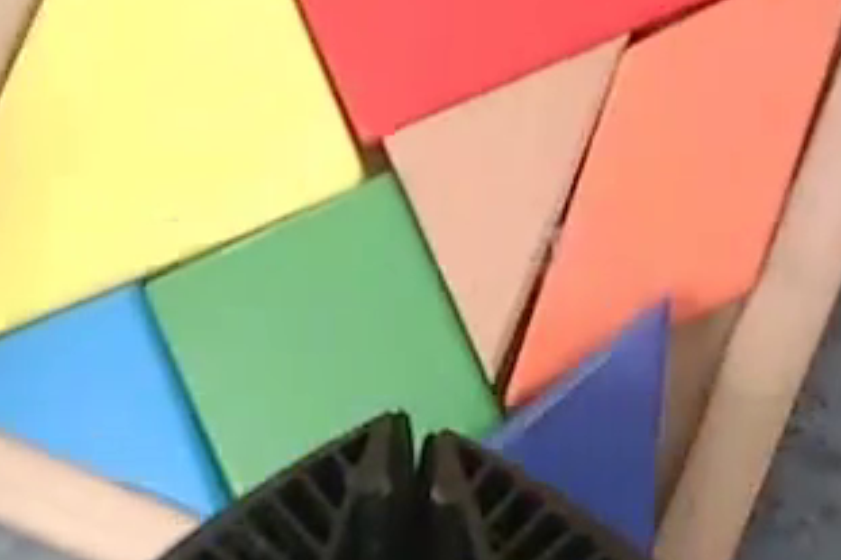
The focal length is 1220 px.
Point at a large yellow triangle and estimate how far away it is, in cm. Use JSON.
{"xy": [166, 117], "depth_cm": 16.2}
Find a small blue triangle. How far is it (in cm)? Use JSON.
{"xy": [82, 385], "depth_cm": 16.0}
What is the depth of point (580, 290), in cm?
15.6
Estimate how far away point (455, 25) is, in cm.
16.0
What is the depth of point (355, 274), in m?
0.158
